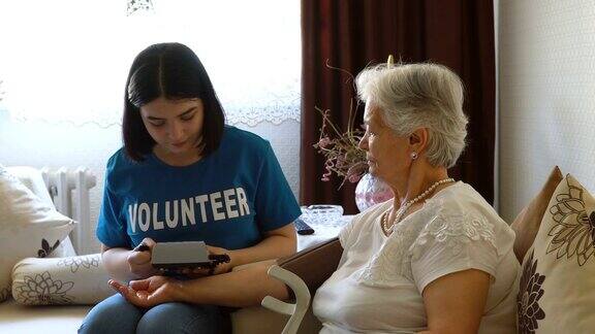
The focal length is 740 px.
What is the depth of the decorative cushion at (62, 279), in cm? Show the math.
Edge pixels: (11, 284), (109, 278)
Physical span ~ 27.8 cm
Span in the image = sqrt((109 - 11)**2 + (284 - 278)**2) = 98 px
Depth = focal length * physical span / span in the image = 740 * 27.8 / 98 = 209.9 cm
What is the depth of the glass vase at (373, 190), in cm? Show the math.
Edge pixels: (356, 205), (391, 189)
Physical span ~ 11.6 cm
Span in the image = sqrt((391 - 356)**2 + (205 - 189)**2) = 38 px
Depth = focal length * physical span / span in the image = 740 * 11.6 / 38 = 225.9 cm
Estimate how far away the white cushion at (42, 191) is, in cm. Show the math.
Edge pixels: (21, 165), (64, 256)
Physical span ~ 34.0 cm
Span in the image = sqrt((64 - 21)**2 + (256 - 165)**2) = 101 px
Depth = focal length * physical span / span in the image = 740 * 34.0 / 101 = 249.1 cm
